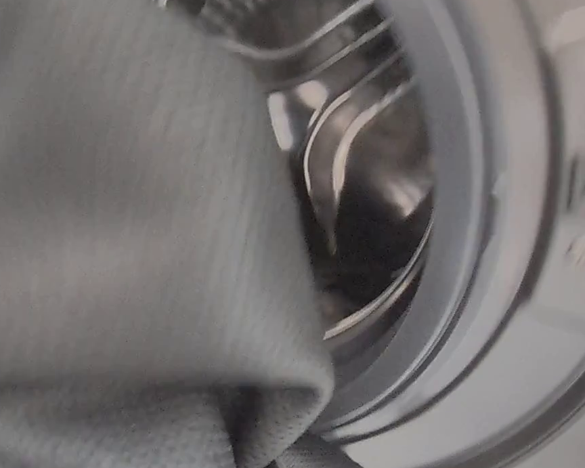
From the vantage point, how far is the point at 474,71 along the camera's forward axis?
9.5 centimetres

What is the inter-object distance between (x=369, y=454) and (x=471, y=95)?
17.5 cm

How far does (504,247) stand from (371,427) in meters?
0.11

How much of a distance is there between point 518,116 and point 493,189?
23mm

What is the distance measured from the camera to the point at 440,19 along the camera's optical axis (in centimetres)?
9.1

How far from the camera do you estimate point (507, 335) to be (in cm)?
12.4

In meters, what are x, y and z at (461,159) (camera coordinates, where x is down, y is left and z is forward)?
(-0.023, -0.052, 0.105)

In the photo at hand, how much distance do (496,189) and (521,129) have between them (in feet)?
0.07

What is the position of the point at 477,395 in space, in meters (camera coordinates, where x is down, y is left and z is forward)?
(0.067, -0.082, 0.138)

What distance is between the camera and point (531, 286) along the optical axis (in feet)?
0.38

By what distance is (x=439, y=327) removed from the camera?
0.13 m

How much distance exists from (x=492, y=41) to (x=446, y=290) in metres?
0.08

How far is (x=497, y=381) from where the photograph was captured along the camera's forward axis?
13.2cm

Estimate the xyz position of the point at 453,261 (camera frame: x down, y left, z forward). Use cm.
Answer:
(0.9, -5.5, 11.8)

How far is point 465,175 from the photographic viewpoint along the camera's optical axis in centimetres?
10.6

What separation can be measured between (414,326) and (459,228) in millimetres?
42

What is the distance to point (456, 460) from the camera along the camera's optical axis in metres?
0.15

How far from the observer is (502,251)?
11.3cm
